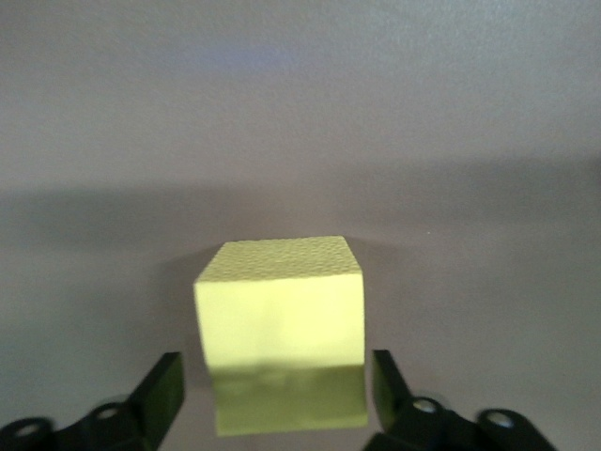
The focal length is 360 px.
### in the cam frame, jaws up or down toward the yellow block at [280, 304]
Up.

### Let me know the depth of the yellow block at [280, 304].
About 13 centimetres.

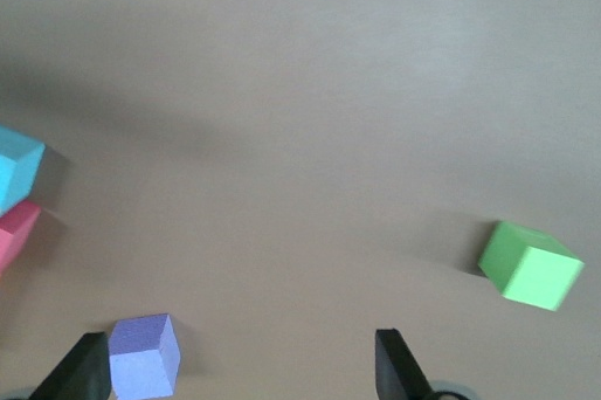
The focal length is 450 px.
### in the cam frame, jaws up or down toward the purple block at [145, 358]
Down.

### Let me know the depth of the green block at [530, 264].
About 44 centimetres.

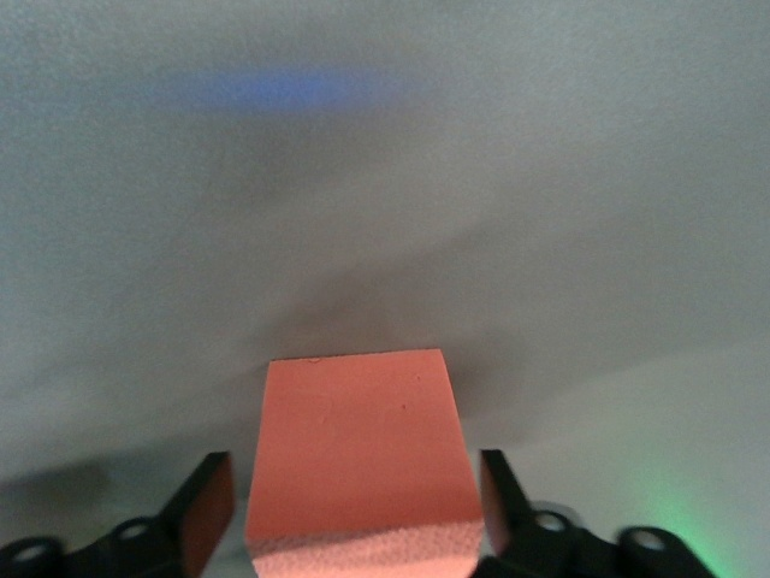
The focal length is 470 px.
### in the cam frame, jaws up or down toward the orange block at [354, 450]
Up.

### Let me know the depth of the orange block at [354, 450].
About 13 centimetres.

